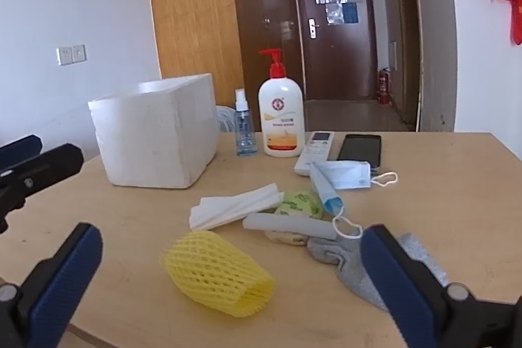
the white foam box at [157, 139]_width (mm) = 234
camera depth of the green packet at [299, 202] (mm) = 361
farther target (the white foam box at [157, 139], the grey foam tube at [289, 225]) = white foam box
